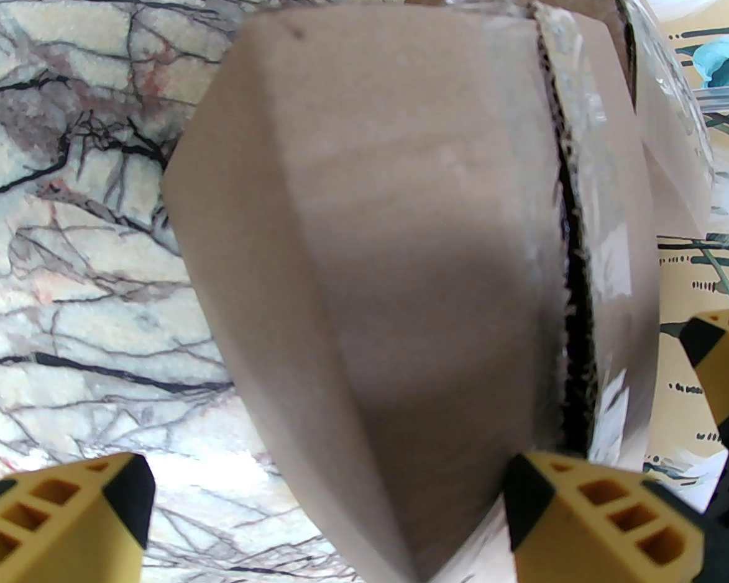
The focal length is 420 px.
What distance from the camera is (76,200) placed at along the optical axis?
0.158 meters

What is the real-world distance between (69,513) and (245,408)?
164 mm

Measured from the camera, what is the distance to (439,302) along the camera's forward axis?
0.242 feet

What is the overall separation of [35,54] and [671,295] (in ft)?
2.962

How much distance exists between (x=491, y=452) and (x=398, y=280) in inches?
1.91

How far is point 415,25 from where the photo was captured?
63 millimetres

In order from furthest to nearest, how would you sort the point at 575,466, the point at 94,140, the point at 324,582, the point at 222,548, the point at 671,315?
the point at 671,315 → the point at 324,582 → the point at 222,548 → the point at 94,140 → the point at 575,466

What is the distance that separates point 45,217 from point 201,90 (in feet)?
0.342

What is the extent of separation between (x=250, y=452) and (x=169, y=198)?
0.482 feet

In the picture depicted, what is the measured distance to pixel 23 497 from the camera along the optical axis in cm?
5.2

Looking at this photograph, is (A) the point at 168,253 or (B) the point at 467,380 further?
(A) the point at 168,253

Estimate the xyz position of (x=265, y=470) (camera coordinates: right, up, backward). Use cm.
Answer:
(-5.7, -10.7, -22.6)

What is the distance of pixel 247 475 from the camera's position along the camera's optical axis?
0.220m

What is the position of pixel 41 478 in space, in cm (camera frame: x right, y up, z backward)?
(-6.9, -4.3, -6.1)

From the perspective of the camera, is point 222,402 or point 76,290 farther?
point 222,402

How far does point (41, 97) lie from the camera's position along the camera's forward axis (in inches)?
5.43

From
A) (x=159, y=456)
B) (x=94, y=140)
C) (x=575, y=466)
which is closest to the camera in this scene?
(x=575, y=466)

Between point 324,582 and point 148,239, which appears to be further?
point 324,582

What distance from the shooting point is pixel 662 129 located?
140mm

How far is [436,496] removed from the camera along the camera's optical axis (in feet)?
0.269

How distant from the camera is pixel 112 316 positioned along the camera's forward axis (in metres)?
0.174

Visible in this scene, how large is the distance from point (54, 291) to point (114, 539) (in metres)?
0.142

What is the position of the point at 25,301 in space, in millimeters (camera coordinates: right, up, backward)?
(-161, -7, -147)
